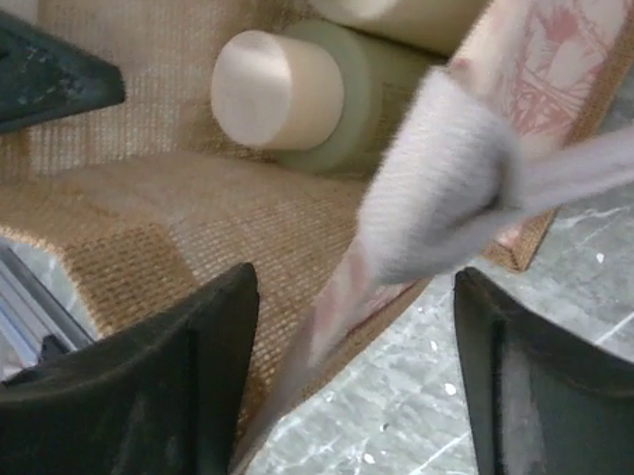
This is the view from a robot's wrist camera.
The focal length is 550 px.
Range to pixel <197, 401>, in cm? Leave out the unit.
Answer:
10.3
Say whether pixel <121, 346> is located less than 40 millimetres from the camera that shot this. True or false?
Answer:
false
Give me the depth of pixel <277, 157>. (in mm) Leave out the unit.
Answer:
242
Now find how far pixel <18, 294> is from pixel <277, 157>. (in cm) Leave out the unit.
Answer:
63.8
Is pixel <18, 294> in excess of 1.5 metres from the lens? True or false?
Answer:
false
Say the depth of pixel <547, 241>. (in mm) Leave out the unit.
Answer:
303
